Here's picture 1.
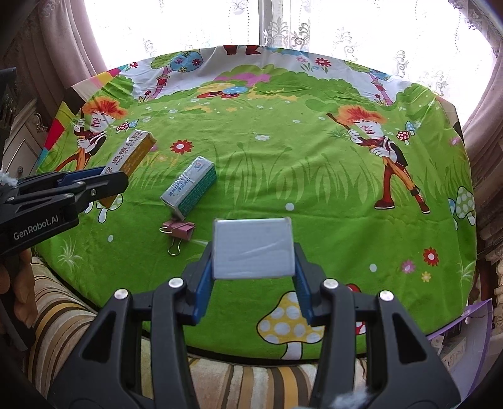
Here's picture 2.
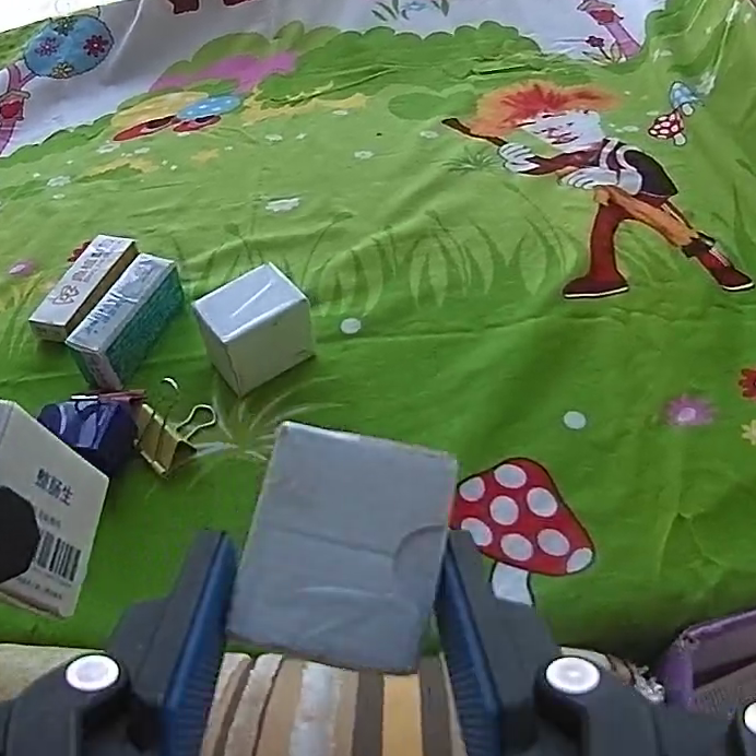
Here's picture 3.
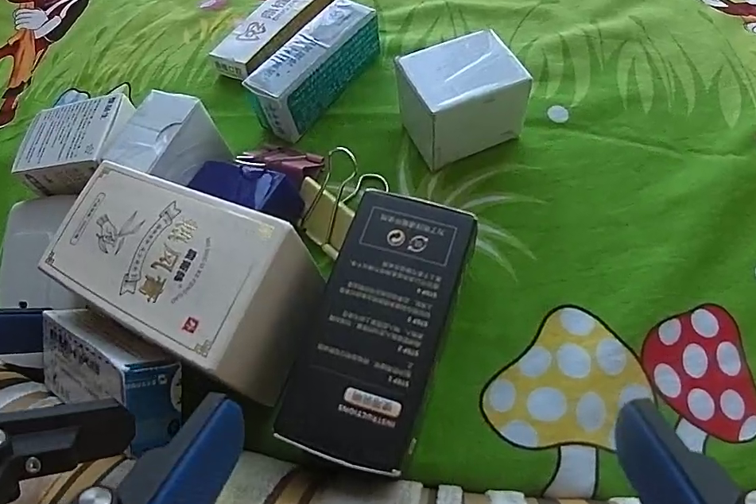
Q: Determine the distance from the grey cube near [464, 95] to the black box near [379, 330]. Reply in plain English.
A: The straight-line distance between the grey cube near [464, 95] and the black box near [379, 330] is 9.1 cm.
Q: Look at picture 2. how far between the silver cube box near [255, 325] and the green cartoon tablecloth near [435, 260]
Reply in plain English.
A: Straight-line distance, the silver cube box near [255, 325] to the green cartoon tablecloth near [435, 260]: 12.4 cm.
